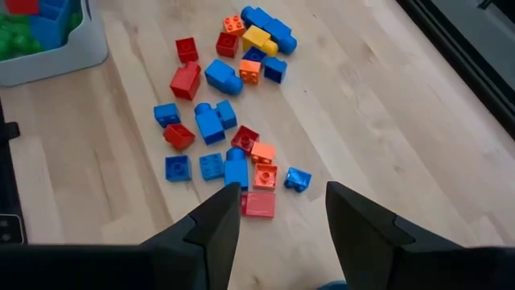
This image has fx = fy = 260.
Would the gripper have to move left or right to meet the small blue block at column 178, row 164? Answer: left
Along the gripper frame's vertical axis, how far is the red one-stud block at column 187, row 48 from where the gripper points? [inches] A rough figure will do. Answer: up: 2 inches
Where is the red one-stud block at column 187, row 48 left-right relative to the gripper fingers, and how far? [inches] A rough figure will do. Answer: left: 5 inches
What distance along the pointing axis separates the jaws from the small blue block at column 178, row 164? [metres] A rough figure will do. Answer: 0.24 metres
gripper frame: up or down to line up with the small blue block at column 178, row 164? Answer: down
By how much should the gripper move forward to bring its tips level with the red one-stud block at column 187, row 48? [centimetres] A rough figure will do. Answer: 37 centimetres
